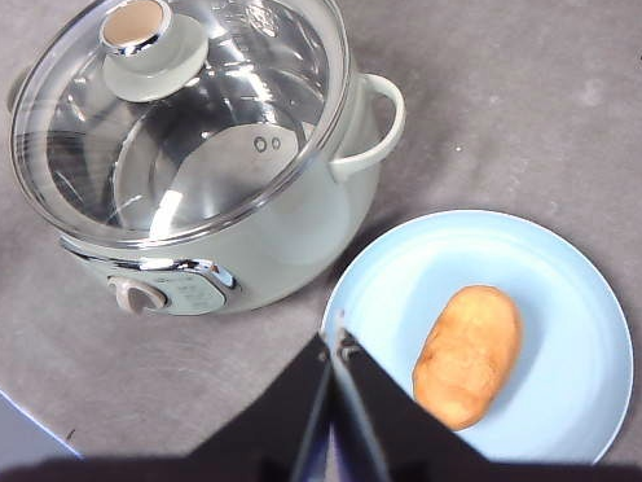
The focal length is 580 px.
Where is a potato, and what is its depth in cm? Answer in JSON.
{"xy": [474, 341], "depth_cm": 35.0}
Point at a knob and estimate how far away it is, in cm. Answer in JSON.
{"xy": [137, 296], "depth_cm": 37.5}
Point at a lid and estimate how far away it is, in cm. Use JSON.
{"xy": [132, 136], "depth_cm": 48.1}
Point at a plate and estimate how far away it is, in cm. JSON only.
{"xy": [561, 406], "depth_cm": 37.4}
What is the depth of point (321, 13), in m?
0.395
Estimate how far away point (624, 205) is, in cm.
43.1
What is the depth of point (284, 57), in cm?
45.3
